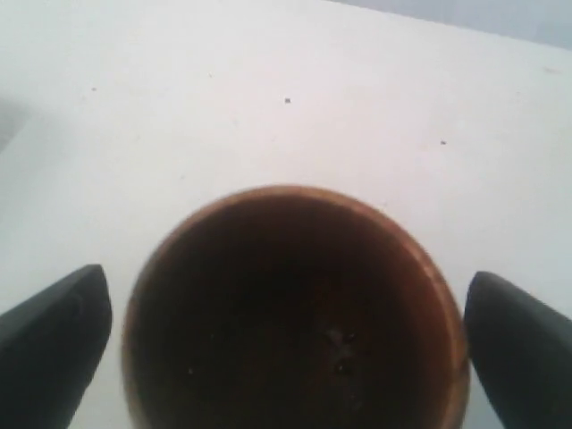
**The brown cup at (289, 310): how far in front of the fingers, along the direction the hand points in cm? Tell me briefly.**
3.1 centimetres in the pointing direction.

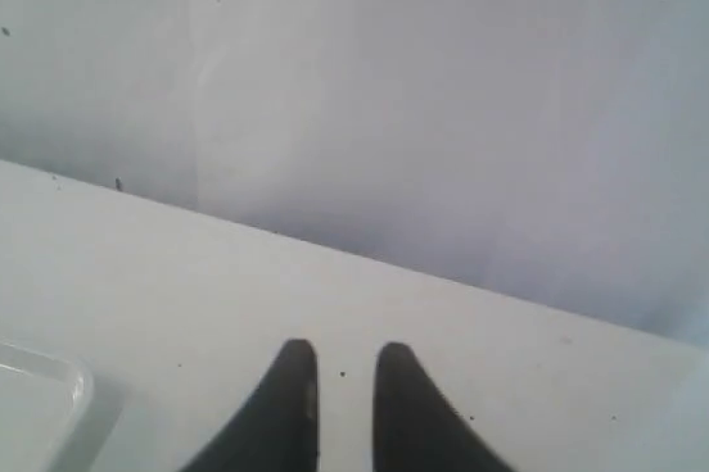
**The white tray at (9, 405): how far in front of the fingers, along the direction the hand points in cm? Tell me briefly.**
20.8 centimetres in the pointing direction.

